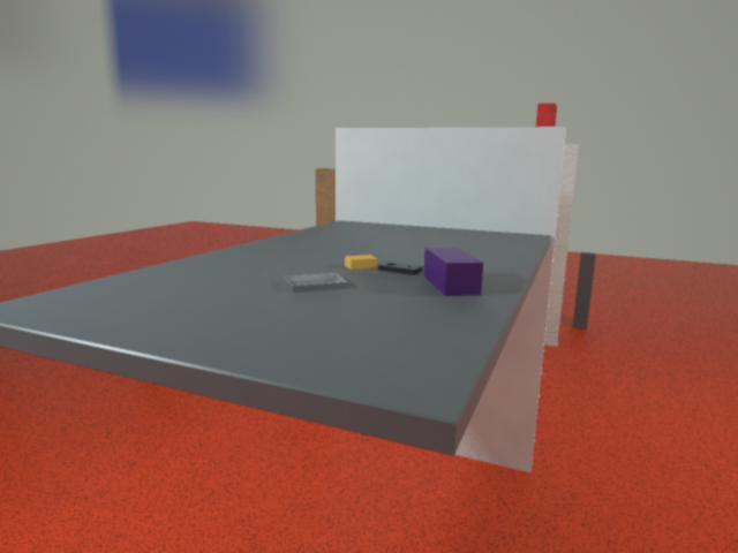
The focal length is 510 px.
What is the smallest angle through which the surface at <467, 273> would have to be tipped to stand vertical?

0°.

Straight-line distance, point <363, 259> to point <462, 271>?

22 cm.

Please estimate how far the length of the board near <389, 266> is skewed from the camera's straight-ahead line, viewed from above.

61°.

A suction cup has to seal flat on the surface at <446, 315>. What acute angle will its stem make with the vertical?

0°.

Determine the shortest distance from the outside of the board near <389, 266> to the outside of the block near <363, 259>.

1 cm.

